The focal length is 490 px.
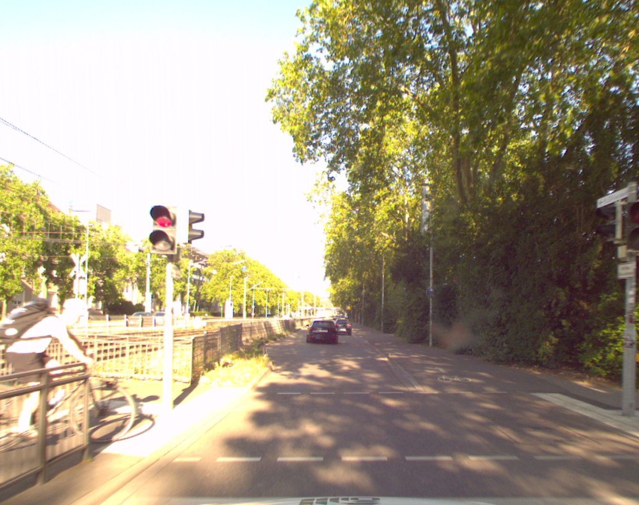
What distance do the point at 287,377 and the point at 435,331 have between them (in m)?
13.2

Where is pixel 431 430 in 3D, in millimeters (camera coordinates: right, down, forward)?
(1504, 2352, 6348)

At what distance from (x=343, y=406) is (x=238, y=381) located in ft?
11.4

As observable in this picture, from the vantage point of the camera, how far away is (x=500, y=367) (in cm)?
1359

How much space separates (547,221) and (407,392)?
6.14m

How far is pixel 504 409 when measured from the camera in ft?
25.4

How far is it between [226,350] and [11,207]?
137ft

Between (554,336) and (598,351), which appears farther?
(554,336)

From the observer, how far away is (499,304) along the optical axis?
1531cm

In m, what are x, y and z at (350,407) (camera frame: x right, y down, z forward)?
(0.53, 2.60, 8.12)

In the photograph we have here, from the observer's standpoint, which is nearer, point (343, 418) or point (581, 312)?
point (343, 418)

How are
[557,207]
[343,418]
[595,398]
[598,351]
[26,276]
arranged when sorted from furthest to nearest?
[26,276]
[557,207]
[598,351]
[595,398]
[343,418]

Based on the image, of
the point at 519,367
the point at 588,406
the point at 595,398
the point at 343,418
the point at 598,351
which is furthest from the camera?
the point at 519,367

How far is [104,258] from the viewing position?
227 ft

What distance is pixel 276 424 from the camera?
680 centimetres

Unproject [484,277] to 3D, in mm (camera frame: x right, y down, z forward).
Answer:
(5387, 818, 15921)

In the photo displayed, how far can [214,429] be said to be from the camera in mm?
6655

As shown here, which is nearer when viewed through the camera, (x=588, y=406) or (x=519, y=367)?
(x=588, y=406)

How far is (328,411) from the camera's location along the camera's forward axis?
305 inches

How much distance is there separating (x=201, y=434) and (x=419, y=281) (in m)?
24.5

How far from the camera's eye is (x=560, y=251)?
12.5 meters

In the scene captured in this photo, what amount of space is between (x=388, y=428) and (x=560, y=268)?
831 cm

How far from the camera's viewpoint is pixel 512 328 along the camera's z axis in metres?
14.1
